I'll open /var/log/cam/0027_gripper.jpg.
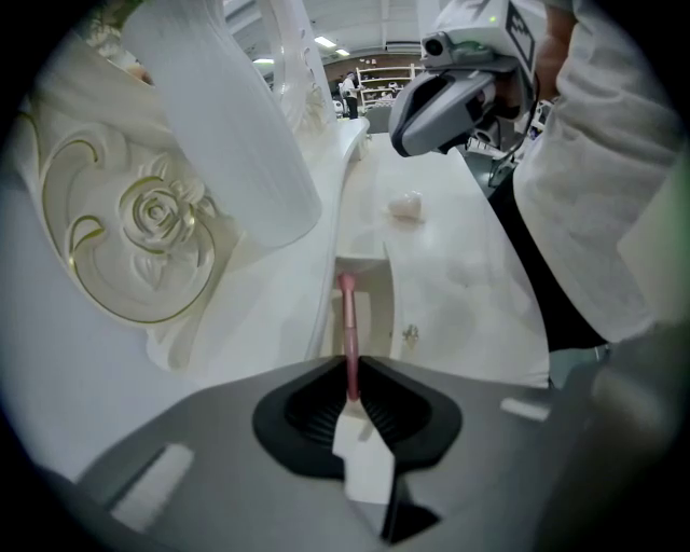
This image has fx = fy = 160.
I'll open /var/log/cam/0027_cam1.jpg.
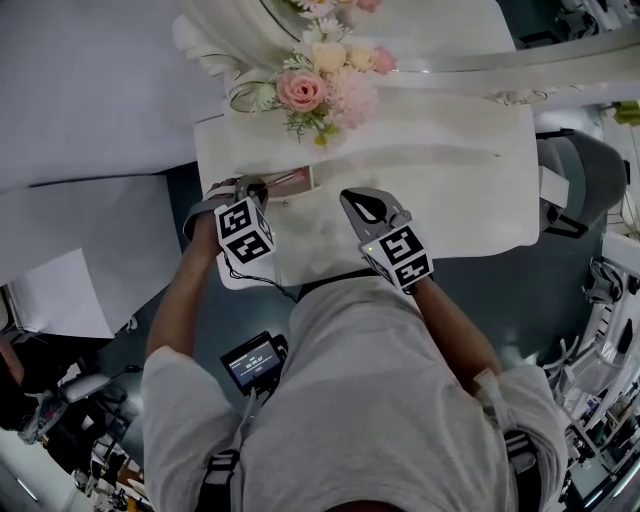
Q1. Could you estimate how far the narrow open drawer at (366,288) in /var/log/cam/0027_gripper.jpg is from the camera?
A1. 0.210 meters

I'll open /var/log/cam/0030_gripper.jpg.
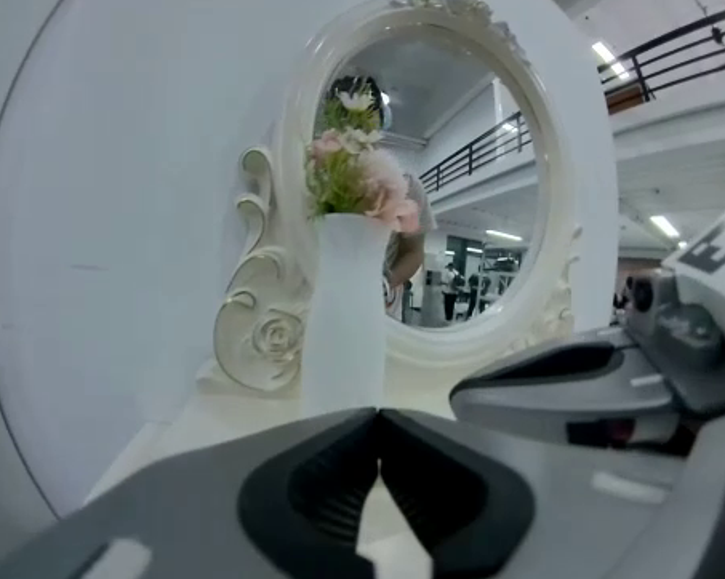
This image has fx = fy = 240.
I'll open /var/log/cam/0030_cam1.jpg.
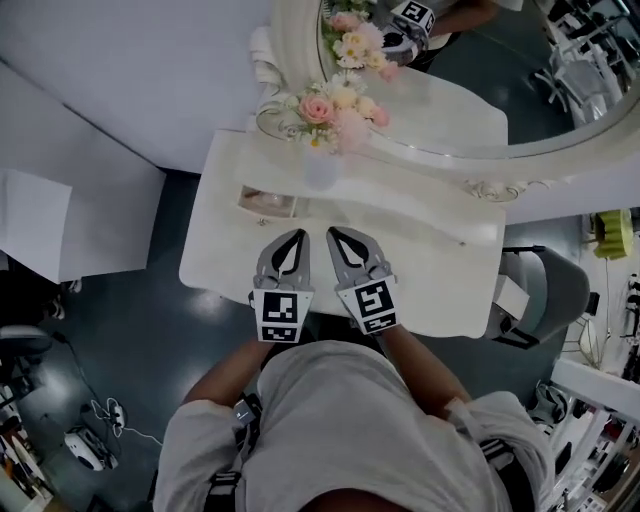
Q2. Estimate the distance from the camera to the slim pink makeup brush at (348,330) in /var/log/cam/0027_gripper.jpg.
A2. 0.123 meters

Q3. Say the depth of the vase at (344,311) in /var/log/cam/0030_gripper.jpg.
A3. 0.219 meters

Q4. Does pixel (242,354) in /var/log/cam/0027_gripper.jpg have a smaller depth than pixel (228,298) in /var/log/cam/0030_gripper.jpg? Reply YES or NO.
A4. YES

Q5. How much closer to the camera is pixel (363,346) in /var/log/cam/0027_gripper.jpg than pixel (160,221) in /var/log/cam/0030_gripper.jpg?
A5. 0.115 meters

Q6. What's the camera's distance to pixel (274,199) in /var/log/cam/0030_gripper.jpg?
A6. 0.278 meters

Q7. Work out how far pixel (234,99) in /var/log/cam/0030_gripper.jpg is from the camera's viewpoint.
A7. 0.293 meters

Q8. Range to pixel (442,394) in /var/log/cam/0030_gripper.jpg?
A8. 0.359 meters

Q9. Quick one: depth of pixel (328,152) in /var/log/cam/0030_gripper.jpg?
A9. 0.180 meters

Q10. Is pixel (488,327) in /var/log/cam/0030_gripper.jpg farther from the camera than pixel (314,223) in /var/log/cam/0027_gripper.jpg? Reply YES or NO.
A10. YES

